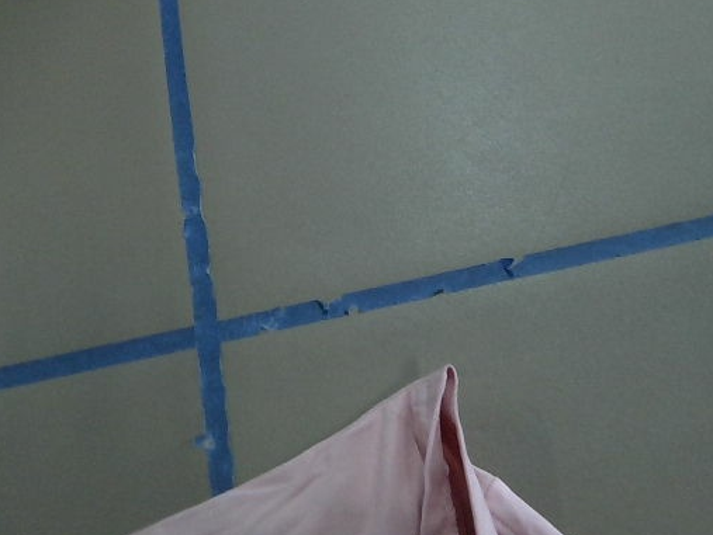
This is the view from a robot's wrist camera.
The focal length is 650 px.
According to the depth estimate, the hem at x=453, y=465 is 9 inches from the camera.
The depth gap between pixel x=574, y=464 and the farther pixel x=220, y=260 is 2 inches.
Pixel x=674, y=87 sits 12 inches from the camera.
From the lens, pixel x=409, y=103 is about 13 inches away.
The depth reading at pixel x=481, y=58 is 13 inches.
